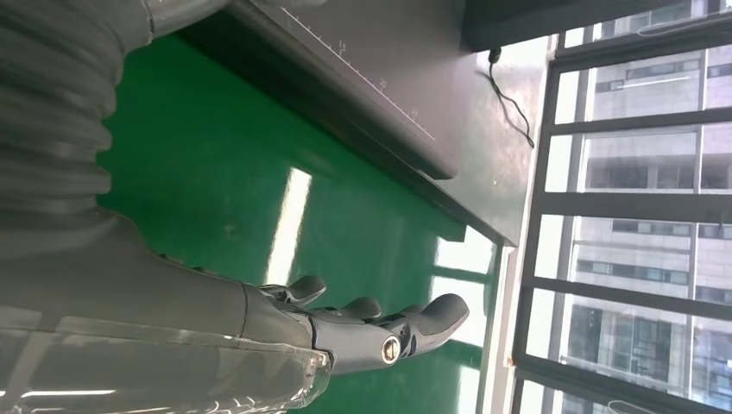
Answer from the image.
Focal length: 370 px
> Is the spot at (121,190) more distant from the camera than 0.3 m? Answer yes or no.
no
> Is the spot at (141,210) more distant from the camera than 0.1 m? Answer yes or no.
yes
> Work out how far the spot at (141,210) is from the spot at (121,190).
approximately 0.017 m
